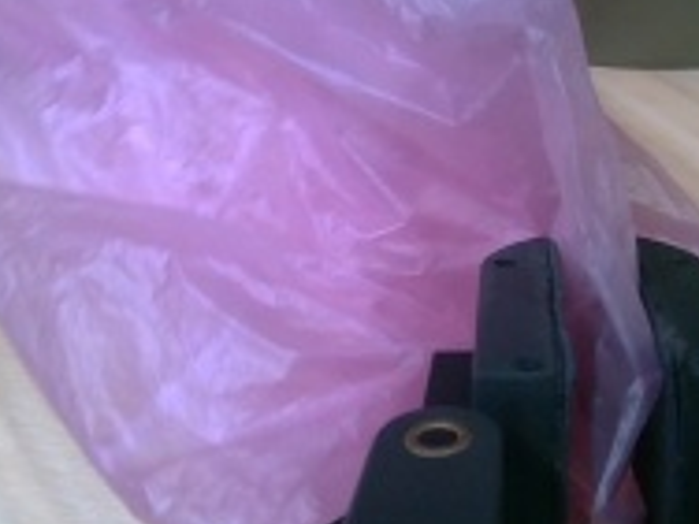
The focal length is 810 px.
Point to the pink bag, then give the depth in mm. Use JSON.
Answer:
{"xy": [198, 176], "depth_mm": 129}

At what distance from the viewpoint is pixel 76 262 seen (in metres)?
0.123

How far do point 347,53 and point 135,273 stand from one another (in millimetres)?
50

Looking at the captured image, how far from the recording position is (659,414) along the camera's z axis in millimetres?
72

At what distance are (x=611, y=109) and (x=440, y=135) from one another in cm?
3.4

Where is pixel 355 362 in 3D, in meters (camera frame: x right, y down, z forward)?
(0.001, 0.012, 0.101)

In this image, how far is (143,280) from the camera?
0.117m

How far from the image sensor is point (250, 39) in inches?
5.87

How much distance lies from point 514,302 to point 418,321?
0.022 metres

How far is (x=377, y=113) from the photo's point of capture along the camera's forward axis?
0.417 ft

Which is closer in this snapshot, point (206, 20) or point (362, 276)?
point (362, 276)

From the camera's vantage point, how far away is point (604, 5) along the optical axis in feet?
0.376

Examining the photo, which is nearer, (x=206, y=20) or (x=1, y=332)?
(x=1, y=332)

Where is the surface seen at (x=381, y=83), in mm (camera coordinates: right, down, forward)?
(5, -28, 130)

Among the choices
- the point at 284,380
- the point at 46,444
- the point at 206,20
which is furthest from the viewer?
the point at 206,20

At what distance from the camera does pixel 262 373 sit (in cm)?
10.3

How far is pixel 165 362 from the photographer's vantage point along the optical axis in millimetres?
108

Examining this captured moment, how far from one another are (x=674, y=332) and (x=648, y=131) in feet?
0.213
